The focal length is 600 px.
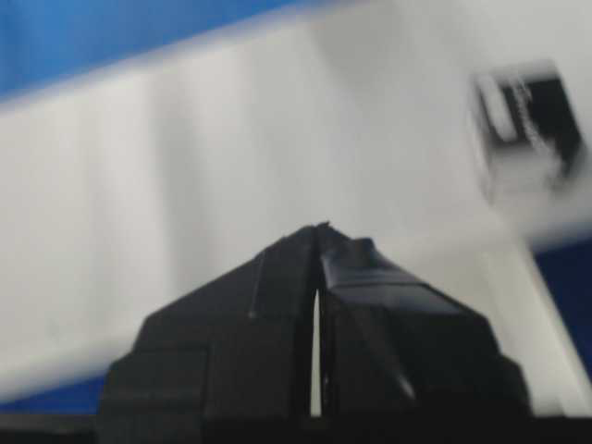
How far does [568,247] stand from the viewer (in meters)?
0.42

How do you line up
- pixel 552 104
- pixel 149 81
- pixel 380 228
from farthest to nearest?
pixel 149 81 → pixel 380 228 → pixel 552 104

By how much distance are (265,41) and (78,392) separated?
12.12 inches

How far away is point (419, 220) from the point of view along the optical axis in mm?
377

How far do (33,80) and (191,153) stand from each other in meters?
0.29

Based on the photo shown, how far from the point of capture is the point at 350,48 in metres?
0.46

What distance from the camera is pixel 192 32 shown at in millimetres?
613

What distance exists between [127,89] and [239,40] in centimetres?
9.9

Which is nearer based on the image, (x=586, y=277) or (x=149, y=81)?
(x=586, y=277)

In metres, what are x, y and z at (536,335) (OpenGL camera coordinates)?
(0.158, -0.068, -0.387)

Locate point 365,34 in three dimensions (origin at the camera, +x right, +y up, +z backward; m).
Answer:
(0.056, 0.149, -0.458)

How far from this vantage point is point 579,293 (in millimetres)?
410

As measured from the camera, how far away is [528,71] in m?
0.41

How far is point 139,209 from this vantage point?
1.410 ft

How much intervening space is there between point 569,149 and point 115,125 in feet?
1.07

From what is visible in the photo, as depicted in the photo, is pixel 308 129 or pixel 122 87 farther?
pixel 122 87

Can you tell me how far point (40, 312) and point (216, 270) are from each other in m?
0.13

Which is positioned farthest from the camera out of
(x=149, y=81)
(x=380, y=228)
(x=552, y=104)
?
(x=149, y=81)

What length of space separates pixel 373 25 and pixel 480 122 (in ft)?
0.49

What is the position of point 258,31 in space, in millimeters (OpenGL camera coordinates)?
(-27, 160, -484)

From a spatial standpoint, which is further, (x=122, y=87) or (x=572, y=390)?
(x=122, y=87)

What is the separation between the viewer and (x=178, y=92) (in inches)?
18.61

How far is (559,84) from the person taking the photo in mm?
337
